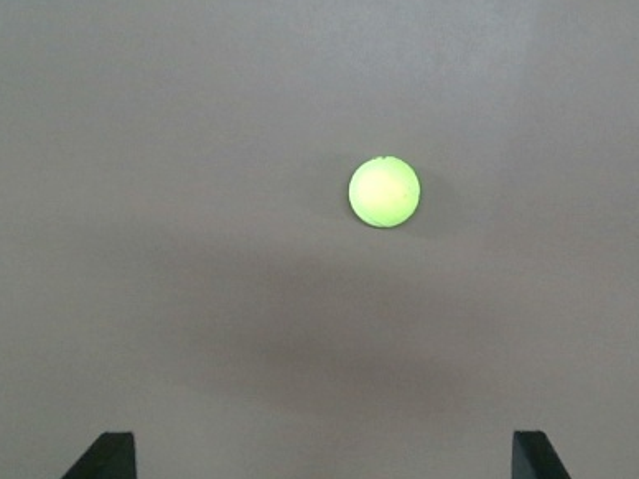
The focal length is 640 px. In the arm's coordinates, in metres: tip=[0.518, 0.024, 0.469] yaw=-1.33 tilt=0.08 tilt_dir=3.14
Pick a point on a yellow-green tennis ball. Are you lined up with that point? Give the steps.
Yellow-green tennis ball: pixel (386, 186)
Going straight down, the gripper lands at: (365, 195)
Offset right in the image ~ 0.019 m
Offset up in the image ~ 0.008 m
Image right, in the arm's axes = (cos(yaw), sin(yaw)) = (cos(-1.33), sin(-1.33)) = (0.238, -0.971)
Image up, in the arm's axes = (-sin(yaw), cos(yaw)) = (0.971, 0.238)
Move = offset right * image right + offset up * image up = 0.019 * (0.238, -0.971) + 0.008 * (0.971, 0.238) = (0.012, -0.017) m
Target = tip + move = (0.518, 0.024) + (0.012, -0.017) = (0.530, 0.007) m
Length of the move = sqrt(0.012**2 + (-0.017)**2) = 0.021 m
Lined up (within 0.02 m)? 0.021 >= 0.02, so no
